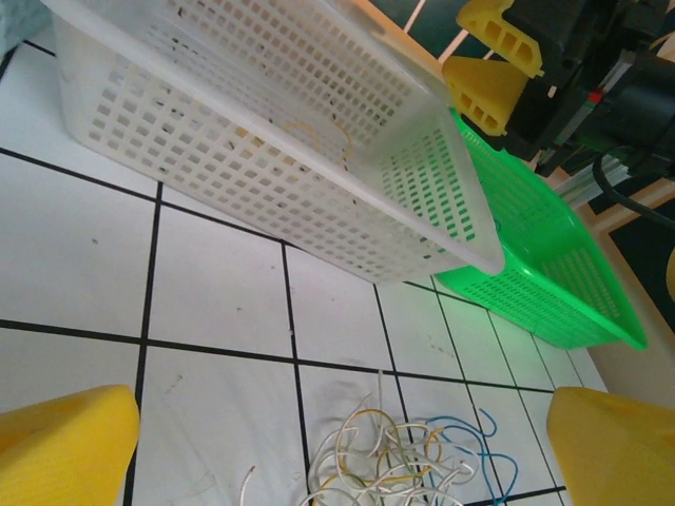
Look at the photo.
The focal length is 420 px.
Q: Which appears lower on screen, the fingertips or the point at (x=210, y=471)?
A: The point at (x=210, y=471).
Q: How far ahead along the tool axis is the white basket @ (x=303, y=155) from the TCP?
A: Approx. 152 millimetres.
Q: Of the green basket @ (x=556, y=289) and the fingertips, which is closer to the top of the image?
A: The green basket @ (x=556, y=289).
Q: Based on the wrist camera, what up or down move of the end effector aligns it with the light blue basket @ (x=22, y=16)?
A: 91 millimetres up.
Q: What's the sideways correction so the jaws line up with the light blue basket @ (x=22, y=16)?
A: 200 millimetres left.
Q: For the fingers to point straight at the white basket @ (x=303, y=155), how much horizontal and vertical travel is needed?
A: 19 millimetres left and 22 millimetres up.
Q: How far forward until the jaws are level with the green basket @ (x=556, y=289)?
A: Approx. 286 millimetres.
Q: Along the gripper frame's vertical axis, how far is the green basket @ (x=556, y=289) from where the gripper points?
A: 141 millimetres down.
